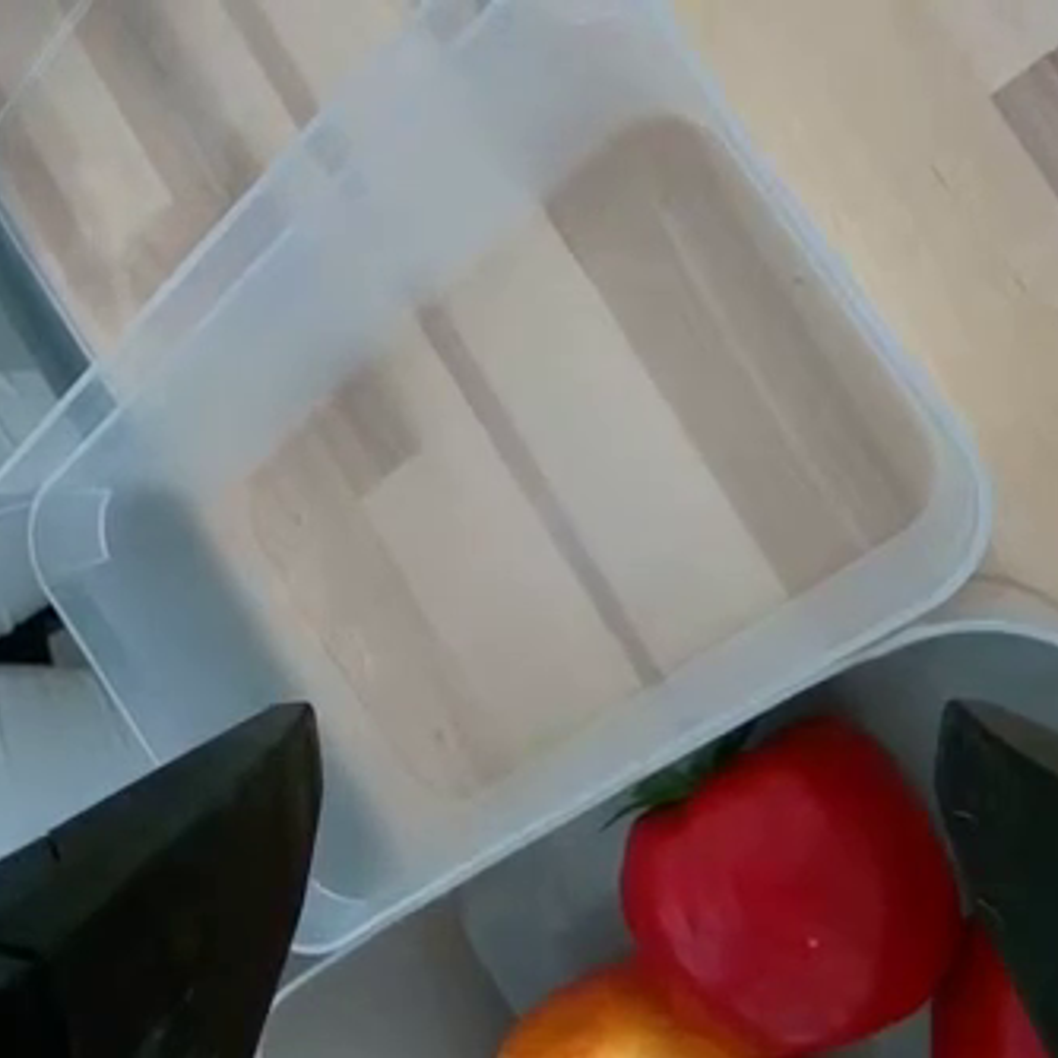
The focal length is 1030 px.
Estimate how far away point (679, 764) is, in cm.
20.6
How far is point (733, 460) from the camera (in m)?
0.242
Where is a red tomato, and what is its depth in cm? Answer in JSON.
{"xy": [787, 875], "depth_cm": 19.7}
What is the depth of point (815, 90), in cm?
22.0
